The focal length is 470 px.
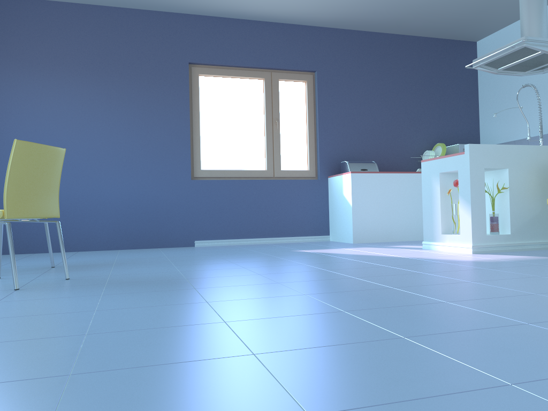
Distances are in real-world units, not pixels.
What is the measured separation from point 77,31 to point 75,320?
4134mm

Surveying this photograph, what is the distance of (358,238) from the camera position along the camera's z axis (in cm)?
494

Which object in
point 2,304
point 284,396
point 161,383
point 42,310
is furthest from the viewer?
point 2,304

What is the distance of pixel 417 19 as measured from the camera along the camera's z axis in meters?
5.40

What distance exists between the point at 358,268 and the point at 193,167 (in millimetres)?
2887

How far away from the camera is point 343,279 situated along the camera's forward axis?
229 cm

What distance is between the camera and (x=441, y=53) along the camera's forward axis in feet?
19.7

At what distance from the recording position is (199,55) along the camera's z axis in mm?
5122

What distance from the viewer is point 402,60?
19.2 feet

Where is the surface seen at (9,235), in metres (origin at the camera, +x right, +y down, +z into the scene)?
(-1.23, 0.14, 2.20)

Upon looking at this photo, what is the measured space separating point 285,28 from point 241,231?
2.37 metres

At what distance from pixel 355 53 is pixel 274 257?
3177 millimetres

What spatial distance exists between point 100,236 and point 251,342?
3977 mm

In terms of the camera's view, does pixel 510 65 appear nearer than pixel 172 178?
Yes

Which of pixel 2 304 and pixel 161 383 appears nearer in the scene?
pixel 161 383

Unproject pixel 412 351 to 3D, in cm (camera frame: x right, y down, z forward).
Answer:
(31, 33, 107)

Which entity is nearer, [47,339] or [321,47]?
[47,339]

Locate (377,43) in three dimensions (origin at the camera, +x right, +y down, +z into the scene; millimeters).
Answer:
(1247, -1959, 5743)

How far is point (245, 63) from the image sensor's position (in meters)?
5.27

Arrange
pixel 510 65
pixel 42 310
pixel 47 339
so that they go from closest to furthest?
pixel 47 339 < pixel 42 310 < pixel 510 65

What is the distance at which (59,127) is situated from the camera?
4.70 metres

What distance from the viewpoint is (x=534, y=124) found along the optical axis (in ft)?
17.4

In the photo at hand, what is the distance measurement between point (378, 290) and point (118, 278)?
1.38 metres
